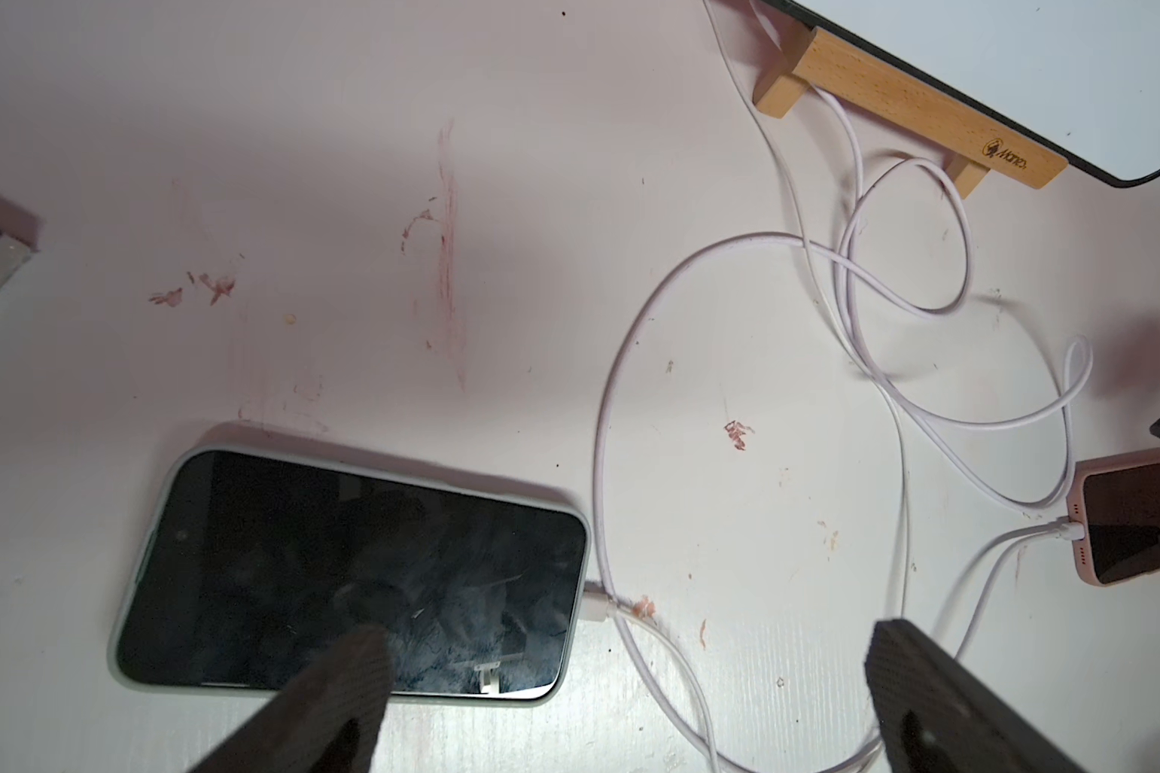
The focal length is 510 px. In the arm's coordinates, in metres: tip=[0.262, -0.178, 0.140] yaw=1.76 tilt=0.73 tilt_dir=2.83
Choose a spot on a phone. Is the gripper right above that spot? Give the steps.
Phone: at (291, 549)
Where the gripper would land: (514, 537)
Offset right in the picture ≈ -0.076 m
Offset up in the picture ≈ 0.001 m
Picture right, in the arm's axes = (cos(yaw), sin(yaw)) = (cos(1.76), sin(1.76)) = (-0.188, 0.982)
Picture up, in the arm's axes = (-sin(yaw), cos(yaw)) = (-0.982, -0.188)
Move = offset right × picture right + offset up × picture up = -0.076 × (-0.188, 0.982) + 0.001 × (-0.982, -0.188) = (0.013, -0.075) m
Goal = tip + move = (0.262, -0.178) + (0.013, -0.075) = (0.275, -0.253) m
Distance to move = √(0.013² + (-0.075)²) = 0.076 m
Lined up (within 0.02 m)? 0.076 ≥ 0.02, so no
